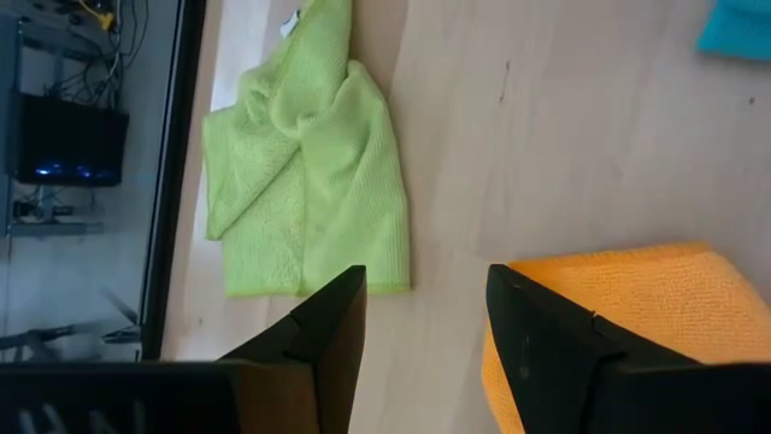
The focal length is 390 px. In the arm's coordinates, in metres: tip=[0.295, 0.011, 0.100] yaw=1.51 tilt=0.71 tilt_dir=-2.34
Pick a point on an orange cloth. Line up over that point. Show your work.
Orange cloth: at (670, 291)
Where the gripper would land: (527, 273)
Gap right in the image ≈ 0.060 m
Gap up in the image ≈ -0.005 m
Image right, in the arm's axes = (cos(yaw), sin(yaw)) = (cos(1.51), sin(1.51)) = (0.061, 0.998)
Image up, in the arm's axes = (-sin(yaw), cos(yaw)) = (-0.998, 0.061)
Move = gap right * image right + gap up * image up = 0.060 * (0.061, 0.998) + (-0.005) * (-0.998, 0.061) = (0.009, 0.060) m
Goal = tip + move = (0.295, 0.011) + (0.009, 0.060) = (0.304, 0.071) m
Distance to move = sqrt(0.009^2 + 0.060^2) = 0.061 m
Lined up before moving (within 0.02 m)? 0.061 >= 0.02, so no
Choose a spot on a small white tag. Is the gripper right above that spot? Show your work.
Small white tag: at (284, 25)
Where the gripper would land: (527, 273)
Gap right in the image ≈ -0.176 m
Gap up in the image ≈ 0.190 m
Image right, in the arm's axes = (cos(yaw), sin(yaw)) = (cos(1.51), sin(1.51)) = (0.061, 0.998)
Image up, in the arm's axes = (-sin(yaw), cos(yaw)) = (-0.998, 0.061)
Move = gap right * image right + gap up * image up = -0.176 * (0.061, 0.998) + 0.190 * (-0.998, 0.061) = (-0.200, -0.164) m
Goal = tip + move = (0.295, 0.011) + (-0.200, -0.164) = (0.095, -0.153) m
Distance to move = sqrt((-0.200)^2 + (-0.164)^2) = 0.259 m
Lined up (within 0.02 m)? 0.259 >= 0.02, so no
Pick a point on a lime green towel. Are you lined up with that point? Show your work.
Lime green towel: at (309, 200)
Where the gripper would land: (527, 273)
Gap right in the image ≈ -0.152 m
Gap up in the image ≈ 0.050 m
Image right, in the arm's axes = (cos(yaw), sin(yaw)) = (cos(1.51), sin(1.51)) = (0.061, 0.998)
Image up, in the arm's axes = (-sin(yaw), cos(yaw)) = (-0.998, 0.061)
Move = gap right * image right + gap up * image up = -0.152 * (0.061, 0.998) + 0.050 * (-0.998, 0.061) = (-0.059, -0.149) m
Goal = tip + move = (0.295, 0.011) + (-0.059, -0.149) = (0.236, -0.138) m
Distance to move = sqrt((-0.059)^2 + (-0.149)^2) = 0.160 m
Lined up (within 0.02 m)? 0.160 >= 0.02, so no
